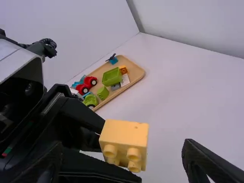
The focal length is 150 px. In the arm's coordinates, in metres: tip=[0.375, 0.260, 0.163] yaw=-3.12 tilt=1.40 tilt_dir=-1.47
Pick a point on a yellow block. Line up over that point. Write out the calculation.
Yellow block: at (123, 135)
Going straight down, the gripper lands at: (125, 150)
Gap right in the image ≈ 0.000 m
Gap up in the image ≈ 0.011 m
Image right, in the arm's axes = (cos(yaw), sin(yaw)) = (cos(-3.12), sin(-3.12)) = (-1.000, -0.022)
Image up, in the arm's axes = (-sin(yaw), cos(yaw)) = (0.022, -1.000)
Move = gap right × image right + gap up × image up = 0.000 × (-1.000, -0.022) + 0.011 × (0.022, -1.000) = (0.000, -0.011) m
New position = tip + move = (0.375, 0.260) + (0.000, -0.011) = (0.375, 0.249) m
Distance to move = √(0.000² + (-0.011)²) = 0.011 m
Lined up already (within 0.02 m)? 0.011 < 0.02, so yes
